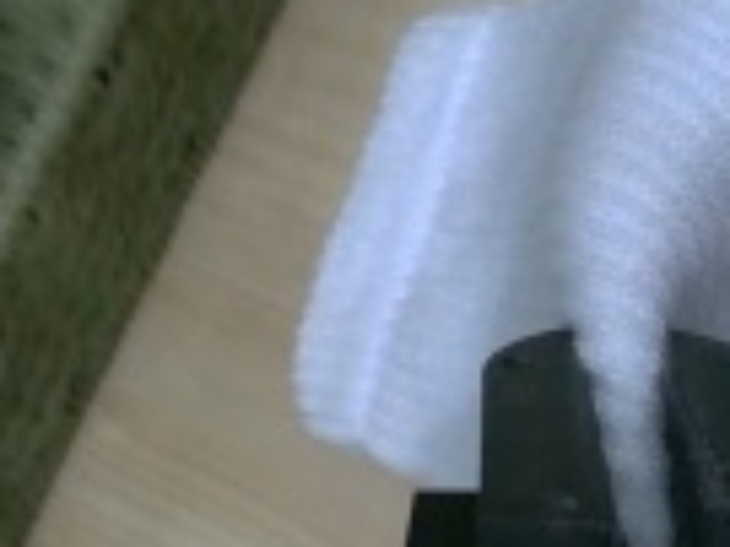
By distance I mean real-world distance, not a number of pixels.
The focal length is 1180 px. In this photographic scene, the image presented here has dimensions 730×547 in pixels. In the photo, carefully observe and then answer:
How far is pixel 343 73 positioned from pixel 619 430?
0.170 m

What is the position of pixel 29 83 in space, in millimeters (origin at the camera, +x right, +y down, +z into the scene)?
(-70, -40, 264)

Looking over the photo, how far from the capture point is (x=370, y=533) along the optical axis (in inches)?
9.54

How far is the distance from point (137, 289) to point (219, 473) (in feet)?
0.137

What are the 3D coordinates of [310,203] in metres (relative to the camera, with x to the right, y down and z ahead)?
(-0.010, -0.015, 0.256)

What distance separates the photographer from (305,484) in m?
0.246

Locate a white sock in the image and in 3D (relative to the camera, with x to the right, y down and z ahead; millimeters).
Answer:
[640,170], at (27, -10, 114)

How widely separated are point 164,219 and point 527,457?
0.174m

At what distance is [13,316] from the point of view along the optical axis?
205mm

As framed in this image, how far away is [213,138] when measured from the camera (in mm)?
255

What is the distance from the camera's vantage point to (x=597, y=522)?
76 mm

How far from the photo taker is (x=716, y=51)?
11.9 centimetres

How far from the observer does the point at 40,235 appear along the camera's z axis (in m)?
0.202

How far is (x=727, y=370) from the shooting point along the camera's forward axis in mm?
98
